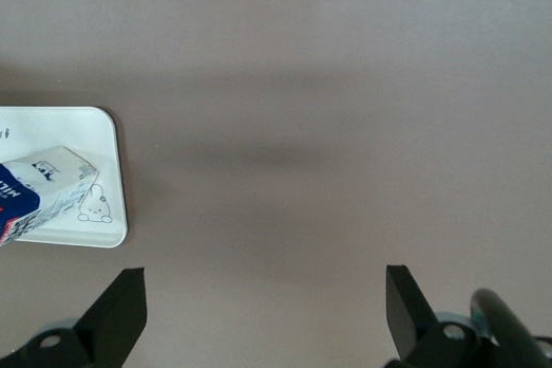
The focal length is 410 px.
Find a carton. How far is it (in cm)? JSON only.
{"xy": [2, 201], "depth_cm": 46.7}
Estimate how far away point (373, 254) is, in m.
0.553
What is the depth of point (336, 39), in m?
0.501
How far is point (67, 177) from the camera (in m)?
0.555
